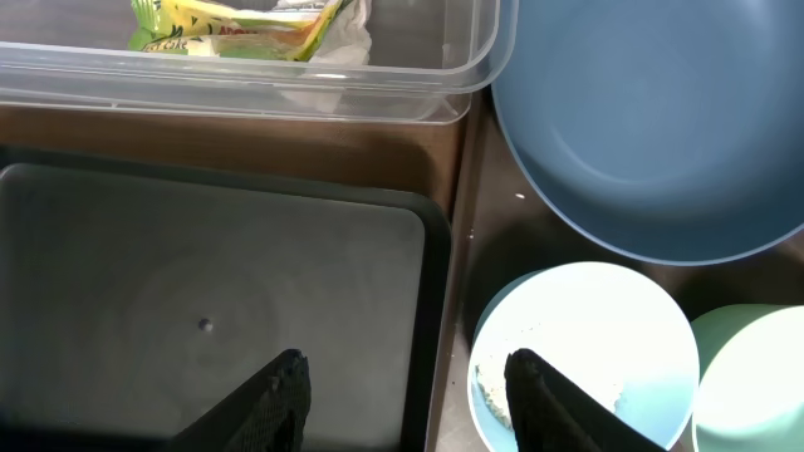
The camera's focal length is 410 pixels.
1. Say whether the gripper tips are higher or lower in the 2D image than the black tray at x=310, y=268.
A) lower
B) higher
A) lower
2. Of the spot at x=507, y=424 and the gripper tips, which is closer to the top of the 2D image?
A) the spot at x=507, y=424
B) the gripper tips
B) the gripper tips
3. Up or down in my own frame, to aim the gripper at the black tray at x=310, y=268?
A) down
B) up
A) down
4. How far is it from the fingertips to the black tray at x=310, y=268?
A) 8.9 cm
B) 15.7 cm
B) 15.7 cm
